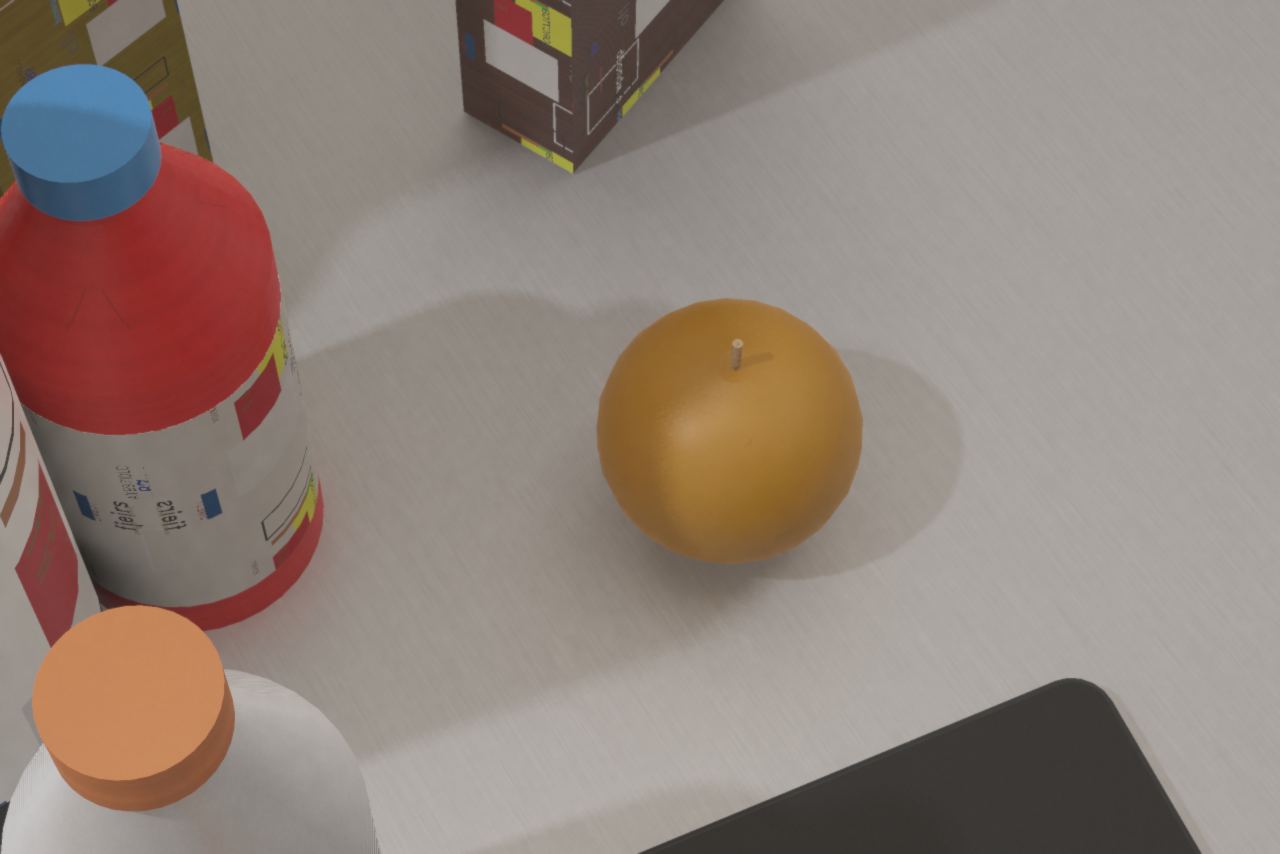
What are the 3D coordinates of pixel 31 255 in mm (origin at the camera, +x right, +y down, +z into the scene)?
(-127, -36, 498)

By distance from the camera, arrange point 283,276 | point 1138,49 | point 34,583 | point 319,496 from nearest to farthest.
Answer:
point 34,583 → point 319,496 → point 283,276 → point 1138,49

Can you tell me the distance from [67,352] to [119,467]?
4.0cm

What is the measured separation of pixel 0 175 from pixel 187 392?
121 mm

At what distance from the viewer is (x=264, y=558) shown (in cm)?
59.3

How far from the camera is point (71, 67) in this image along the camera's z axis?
489 millimetres

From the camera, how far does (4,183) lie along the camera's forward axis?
607mm

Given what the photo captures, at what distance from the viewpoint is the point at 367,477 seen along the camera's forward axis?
632 mm

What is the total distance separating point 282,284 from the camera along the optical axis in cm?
66.3

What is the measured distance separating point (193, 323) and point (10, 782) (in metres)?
0.115

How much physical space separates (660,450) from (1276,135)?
0.765 ft

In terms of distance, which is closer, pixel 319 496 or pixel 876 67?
pixel 319 496

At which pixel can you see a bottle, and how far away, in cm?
(152, 355), 50.6 cm

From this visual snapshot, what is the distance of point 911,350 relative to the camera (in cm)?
65.6

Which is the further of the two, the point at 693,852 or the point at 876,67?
the point at 876,67

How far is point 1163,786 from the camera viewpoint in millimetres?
592

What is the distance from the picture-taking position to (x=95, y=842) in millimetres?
394

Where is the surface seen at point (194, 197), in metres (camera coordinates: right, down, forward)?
(-0.095, -0.049, 0.508)
